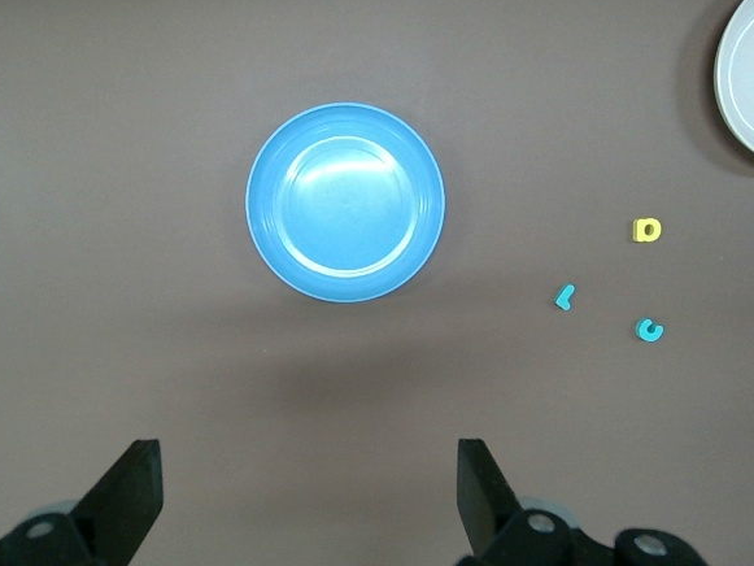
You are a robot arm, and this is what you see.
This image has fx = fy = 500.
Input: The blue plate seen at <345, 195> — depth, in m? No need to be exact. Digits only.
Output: 0.51
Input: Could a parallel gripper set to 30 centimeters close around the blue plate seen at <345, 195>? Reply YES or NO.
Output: YES.
